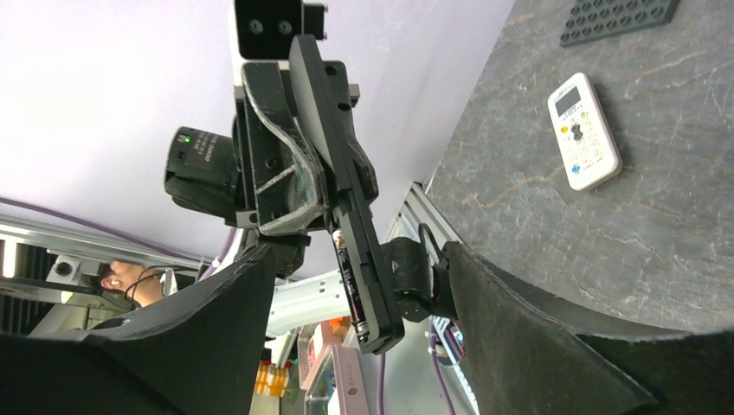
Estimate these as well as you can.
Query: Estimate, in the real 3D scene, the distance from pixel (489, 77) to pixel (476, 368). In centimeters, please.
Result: roughly 58.1 cm
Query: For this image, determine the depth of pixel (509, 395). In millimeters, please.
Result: roughly 86 mm
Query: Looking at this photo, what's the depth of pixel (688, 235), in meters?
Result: roughly 0.283 m
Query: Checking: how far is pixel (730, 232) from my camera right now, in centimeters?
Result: roughly 26.0 cm
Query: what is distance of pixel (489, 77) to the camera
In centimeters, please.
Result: roughly 60.2 cm
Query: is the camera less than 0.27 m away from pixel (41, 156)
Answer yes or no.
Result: no
